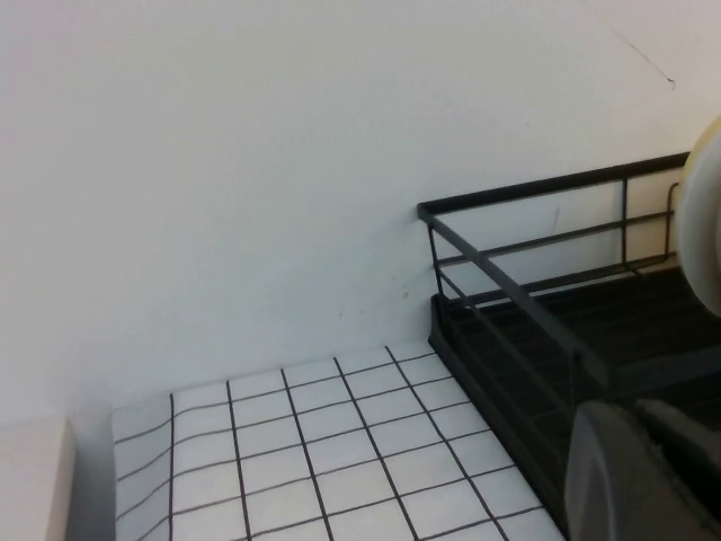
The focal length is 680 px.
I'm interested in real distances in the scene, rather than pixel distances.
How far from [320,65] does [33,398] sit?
38.7 centimetres

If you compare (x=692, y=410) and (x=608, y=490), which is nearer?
(x=608, y=490)

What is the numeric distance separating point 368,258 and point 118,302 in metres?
0.225

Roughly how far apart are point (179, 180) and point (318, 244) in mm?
132

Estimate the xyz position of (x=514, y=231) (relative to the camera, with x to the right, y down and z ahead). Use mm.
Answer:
(145, -44, 660)

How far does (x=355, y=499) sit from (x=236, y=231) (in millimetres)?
247

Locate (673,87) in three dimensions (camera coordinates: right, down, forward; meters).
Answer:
(0.286, -0.176, 0.638)

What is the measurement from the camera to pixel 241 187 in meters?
0.583

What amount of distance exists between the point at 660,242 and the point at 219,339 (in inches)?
17.85

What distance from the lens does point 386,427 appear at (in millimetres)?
577

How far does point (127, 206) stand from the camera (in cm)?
56.7

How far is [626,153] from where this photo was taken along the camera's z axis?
25.84 inches

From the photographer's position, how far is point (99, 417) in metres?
0.642

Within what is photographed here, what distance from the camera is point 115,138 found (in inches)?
21.35

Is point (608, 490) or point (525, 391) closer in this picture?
point (608, 490)

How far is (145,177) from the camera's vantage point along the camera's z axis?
0.560 metres

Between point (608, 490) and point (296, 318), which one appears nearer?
point (608, 490)

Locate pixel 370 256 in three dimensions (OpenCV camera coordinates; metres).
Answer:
(0.007, -0.020, 0.639)

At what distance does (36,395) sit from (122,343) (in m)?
0.089

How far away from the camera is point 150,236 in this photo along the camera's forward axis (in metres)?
0.581

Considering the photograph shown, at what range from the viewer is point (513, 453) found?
52.2 cm
